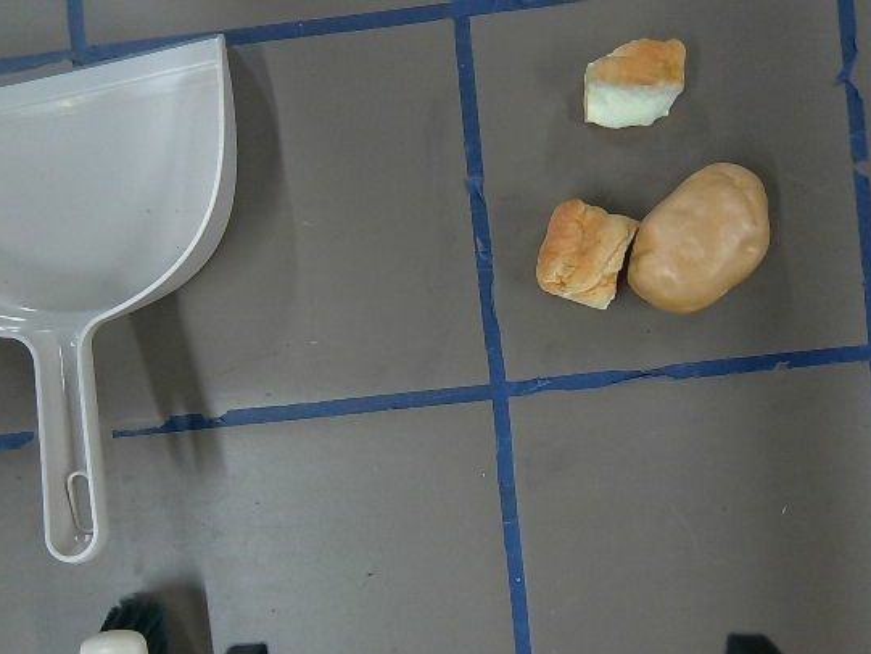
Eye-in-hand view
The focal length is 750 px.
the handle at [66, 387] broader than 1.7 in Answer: No
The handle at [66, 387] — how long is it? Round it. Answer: 5 in
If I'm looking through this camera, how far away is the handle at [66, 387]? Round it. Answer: 16 in
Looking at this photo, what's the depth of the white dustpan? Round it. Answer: 19 in
